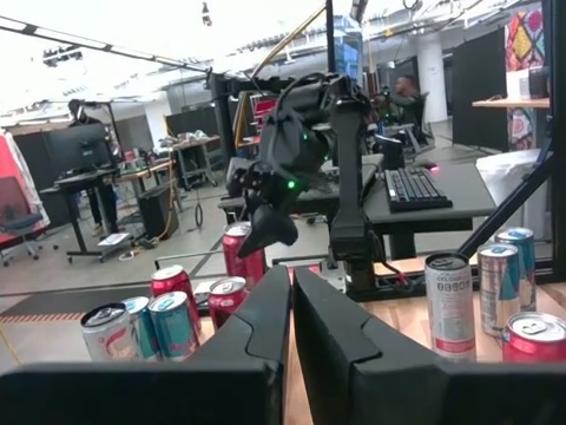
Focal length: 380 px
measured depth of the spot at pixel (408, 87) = 5.05 meters.
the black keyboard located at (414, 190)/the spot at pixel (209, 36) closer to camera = The black keyboard located at (414, 190).
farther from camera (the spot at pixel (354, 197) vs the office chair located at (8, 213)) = The office chair located at (8, 213).
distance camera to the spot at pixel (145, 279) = 3.37 meters.
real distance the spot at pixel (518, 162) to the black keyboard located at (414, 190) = 1.73 meters.
